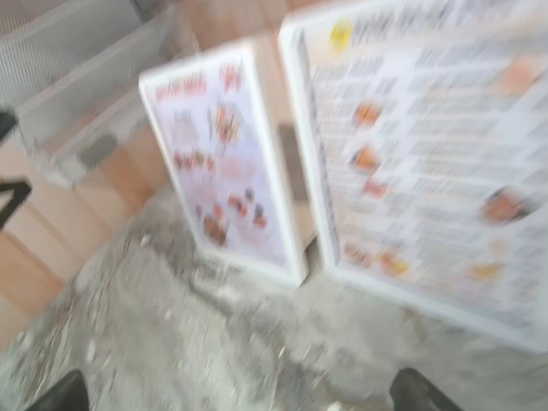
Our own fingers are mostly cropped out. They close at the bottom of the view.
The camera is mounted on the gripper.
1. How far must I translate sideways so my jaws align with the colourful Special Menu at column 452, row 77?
The TCP must translate sideways to align with the colourful Special Menu at column 452, row 77, by 109 mm to the right.
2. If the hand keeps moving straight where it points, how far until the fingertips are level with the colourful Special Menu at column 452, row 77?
The approach depth from the fingertips to the colourful Special Menu at column 452, row 77 is about 118 mm.
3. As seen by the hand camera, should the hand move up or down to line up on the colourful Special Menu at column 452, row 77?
Per the wrist feed, pointing the jaws at the colourful Special Menu at column 452, row 77 needs a move up.
